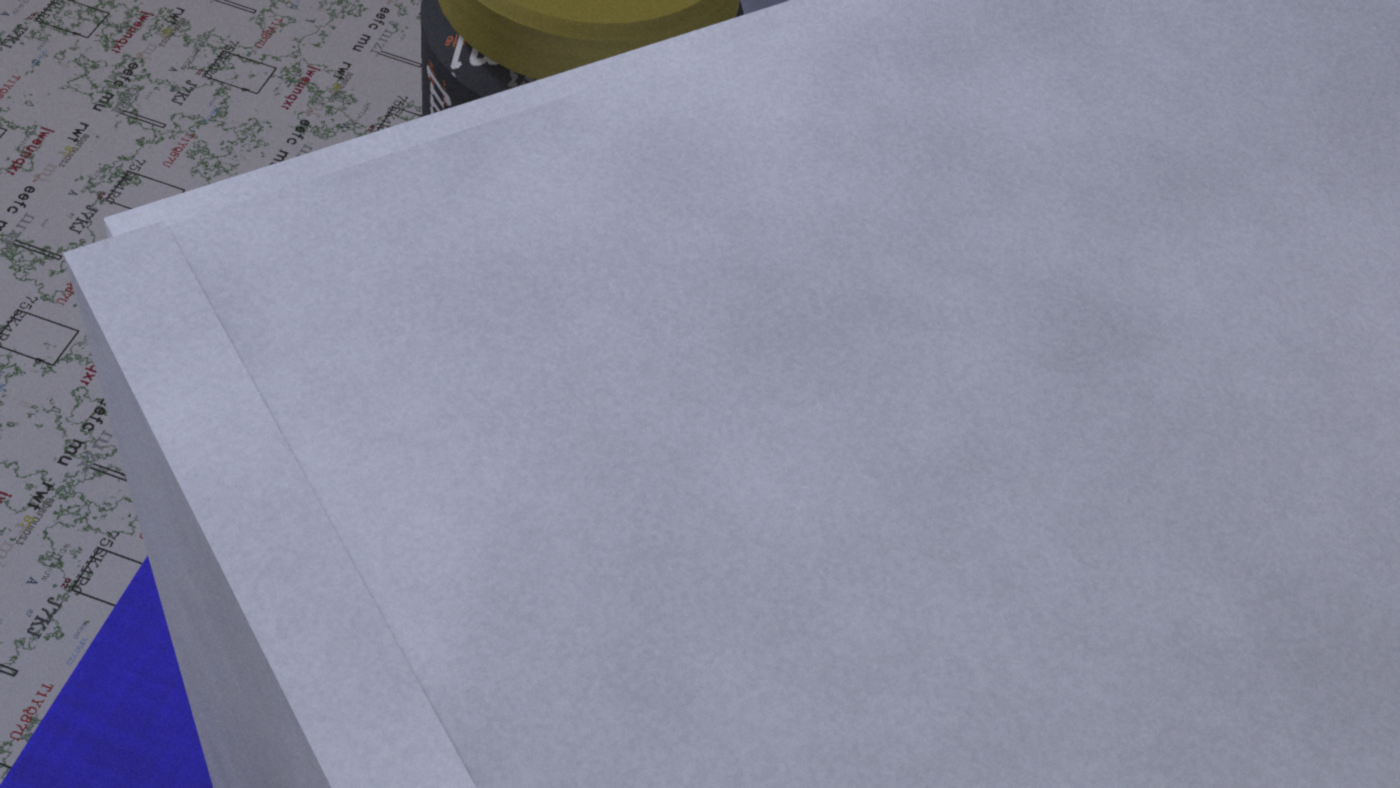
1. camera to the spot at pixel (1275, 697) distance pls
About 16.3 centimetres
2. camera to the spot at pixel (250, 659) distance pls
About 16.4 centimetres
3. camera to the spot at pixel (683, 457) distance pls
About 17.2 centimetres
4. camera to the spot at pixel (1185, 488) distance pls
About 17.7 centimetres
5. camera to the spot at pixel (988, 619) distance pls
About 16.4 centimetres
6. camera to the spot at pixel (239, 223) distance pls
About 18.3 centimetres
